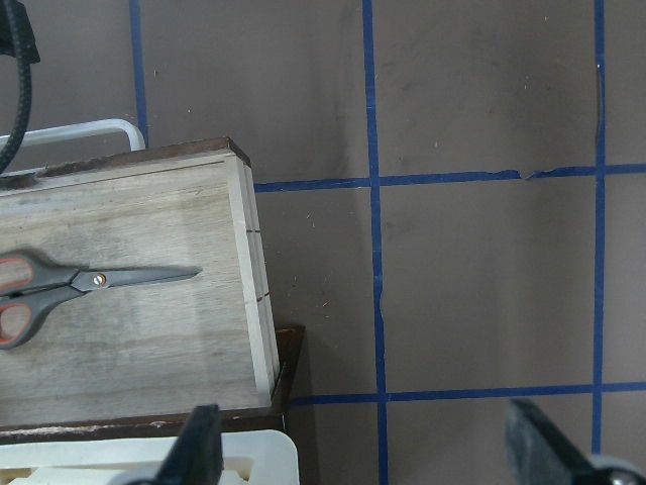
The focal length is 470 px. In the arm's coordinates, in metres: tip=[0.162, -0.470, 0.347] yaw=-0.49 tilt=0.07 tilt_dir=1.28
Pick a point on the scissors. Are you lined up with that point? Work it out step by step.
Scissors: at (34, 285)
Where the gripper would land: (344, 286)
Gap right in the picture: about -0.252 m
Gap up in the picture: about 0.023 m
Picture right, in the arm's axes = (cos(yaw), sin(yaw)) = (cos(-0.49), sin(-0.49)) = (0.882, -0.471)
Picture up, in the arm's axes = (-sin(yaw), cos(yaw)) = (0.471, 0.882)
Move = gap right * picture right + gap up * picture up = -0.252 * (0.882, -0.471) + 0.023 * (0.471, 0.882) = (-0.211, 0.139) m
Goal = tip + move = (0.162, -0.470) + (-0.211, 0.139) = (-0.049, -0.331) m
Length of the move = sqrt((-0.211)^2 + 0.139^2) = 0.253 m
Lined up (within 0.02 m)? 0.253 >= 0.02, so no
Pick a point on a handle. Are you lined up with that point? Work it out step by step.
Handle: at (23, 313)
Where the gripper would land: (344, 286)
Gap right in the picture: about -0.268 m
Gap up in the picture: about -0.001 m
Picture right, in the arm's axes = (cos(yaw), sin(yaw)) = (cos(-0.49), sin(-0.49)) = (0.882, -0.471)
Picture up, in the arm's axes = (-sin(yaw), cos(yaw)) = (0.471, 0.882)
Move = gap right * picture right + gap up * picture up = -0.268 * (0.882, -0.471) + (-0.001) * (0.471, 0.882) = (-0.237, 0.125) m
Goal = tip + move = (0.162, -0.470) + (-0.237, 0.125) = (-0.075, -0.345) m
Length of the move = sqrt((-0.237)^2 + 0.125^2) = 0.268 m
Lined up (within 0.02 m)? 0.268 >= 0.02, so no
